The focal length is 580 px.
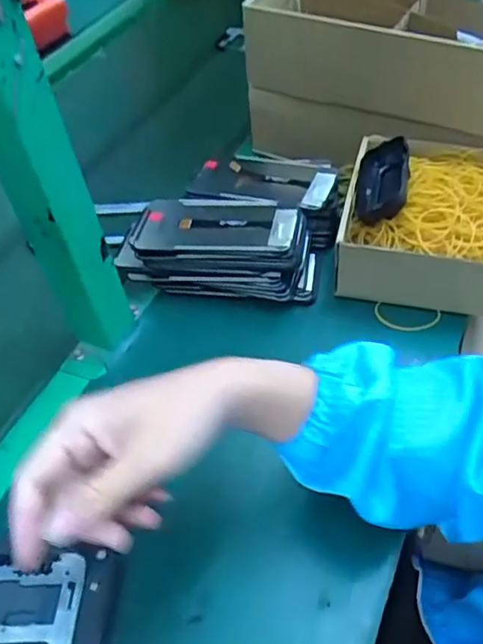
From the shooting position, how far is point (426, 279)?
0.545 meters

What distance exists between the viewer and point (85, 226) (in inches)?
19.11

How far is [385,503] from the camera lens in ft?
1.214

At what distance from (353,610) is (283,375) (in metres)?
0.181

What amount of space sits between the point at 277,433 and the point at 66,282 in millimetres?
244

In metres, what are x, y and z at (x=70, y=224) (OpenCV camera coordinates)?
(-0.127, -0.072, 0.470)

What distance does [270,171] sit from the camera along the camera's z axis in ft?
2.164

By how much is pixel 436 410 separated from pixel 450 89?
1.657ft

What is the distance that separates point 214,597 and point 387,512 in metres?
0.137

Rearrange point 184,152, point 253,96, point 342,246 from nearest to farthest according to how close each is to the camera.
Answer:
point 342,246 → point 253,96 → point 184,152

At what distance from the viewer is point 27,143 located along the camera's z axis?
42.0 cm

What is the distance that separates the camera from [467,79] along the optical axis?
0.704 metres

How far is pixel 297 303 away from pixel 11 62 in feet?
1.035

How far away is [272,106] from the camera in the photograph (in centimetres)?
73.7

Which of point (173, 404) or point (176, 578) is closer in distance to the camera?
point (173, 404)

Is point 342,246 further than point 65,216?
Yes

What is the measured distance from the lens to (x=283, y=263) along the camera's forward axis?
0.565m

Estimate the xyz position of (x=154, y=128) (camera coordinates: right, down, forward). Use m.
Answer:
(-0.139, -0.322, 1.038)

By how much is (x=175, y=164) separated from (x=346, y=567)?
803mm

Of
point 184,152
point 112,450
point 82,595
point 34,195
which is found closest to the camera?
point 112,450

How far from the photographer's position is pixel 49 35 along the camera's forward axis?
1098 mm

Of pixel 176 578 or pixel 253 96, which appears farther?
pixel 253 96

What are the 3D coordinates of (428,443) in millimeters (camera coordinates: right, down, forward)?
(121, 79, 358)
